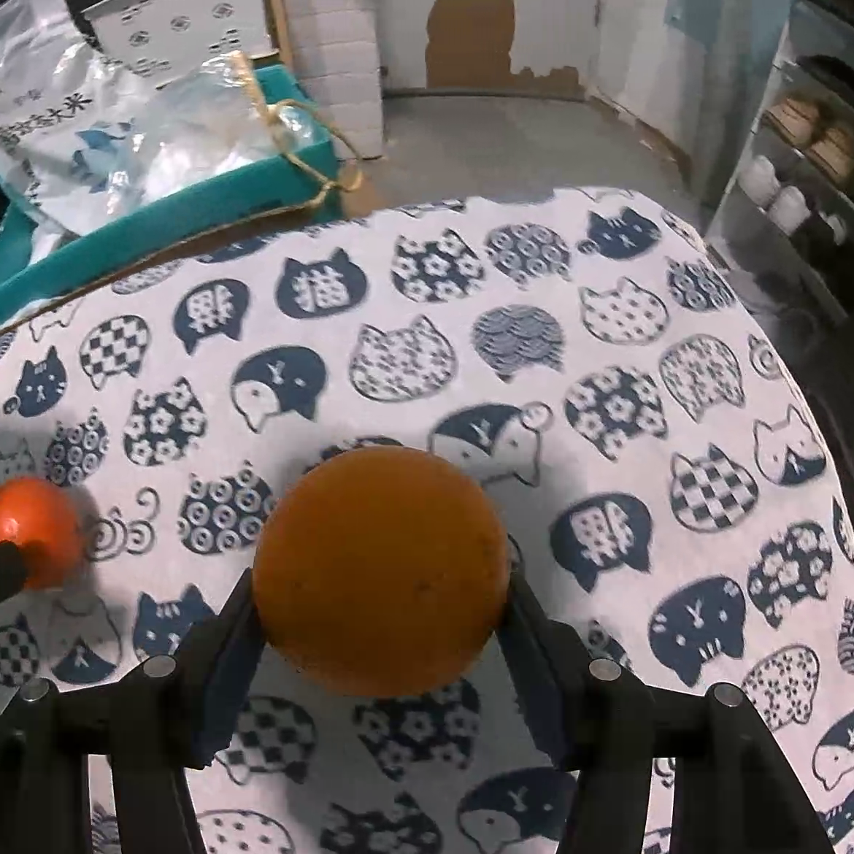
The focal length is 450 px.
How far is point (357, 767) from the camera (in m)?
0.13
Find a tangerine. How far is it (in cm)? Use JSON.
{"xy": [383, 570], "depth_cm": 8.7}
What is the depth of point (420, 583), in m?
0.09
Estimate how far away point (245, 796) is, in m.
0.12
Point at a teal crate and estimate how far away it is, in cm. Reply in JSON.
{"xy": [249, 185], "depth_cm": 28.7}
